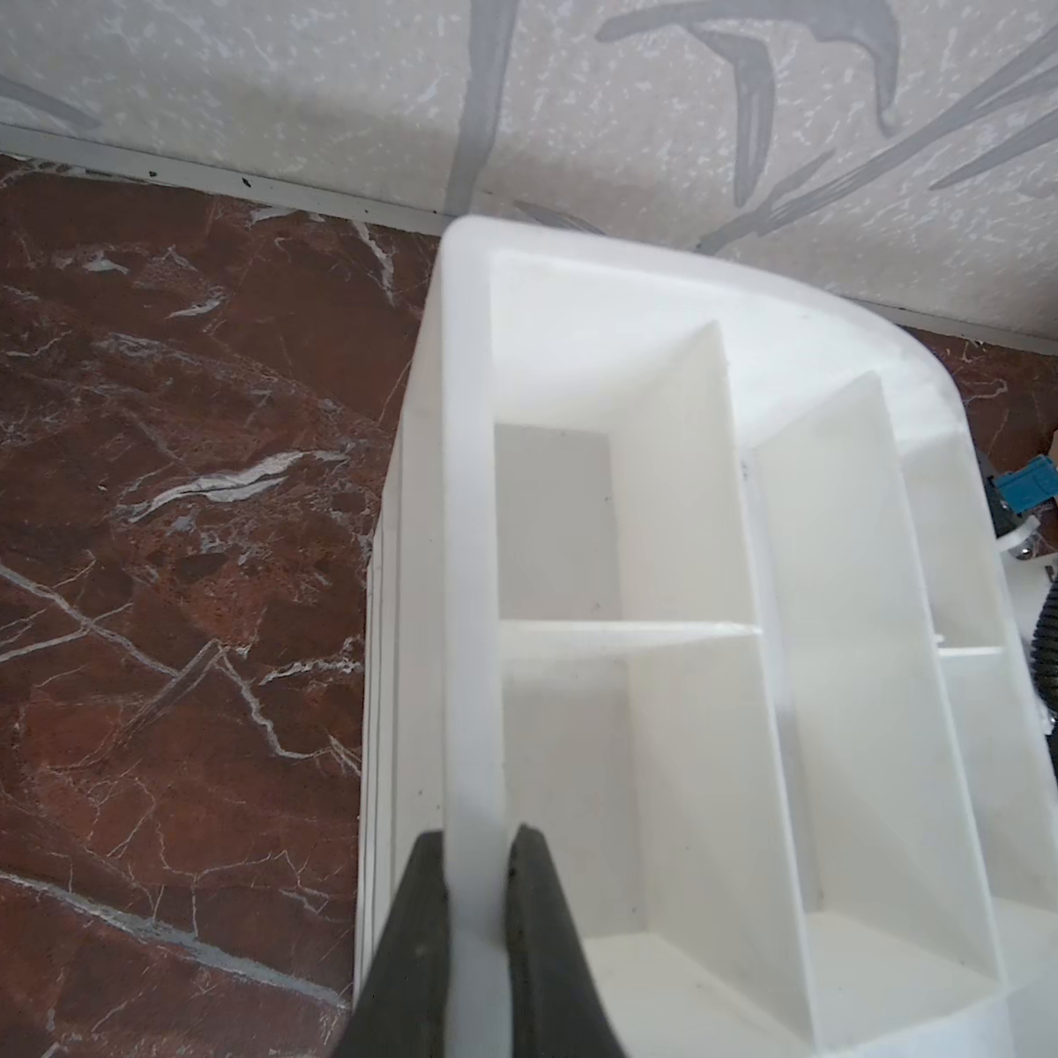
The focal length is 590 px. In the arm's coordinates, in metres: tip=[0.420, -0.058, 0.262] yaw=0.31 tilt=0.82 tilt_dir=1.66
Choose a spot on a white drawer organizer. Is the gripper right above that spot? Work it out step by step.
White drawer organizer: at (694, 648)
Going straight down, the gripper lands at: (483, 861)
Offset right in the image: about 0.050 m
Offset up in the image: about 0.035 m
Image right, in the arm's axes = (cos(yaw), sin(yaw)) = (cos(0.31), sin(0.31)) = (0.952, 0.305)
Image up, in the arm's axes = (-sin(yaw), cos(yaw)) = (-0.305, 0.952)
Move = offset right * image right + offset up * image up = 0.050 * (0.952, 0.305) + 0.035 * (-0.305, 0.952) = (0.037, 0.049) m
Goal = tip + move = (0.420, -0.058) + (0.037, 0.049) = (0.457, -0.009) m
Length of the move = sqrt(0.037^2 + 0.049^2) = 0.061 m
Lined up (within 0.02 m)? 0.061 >= 0.02, so no
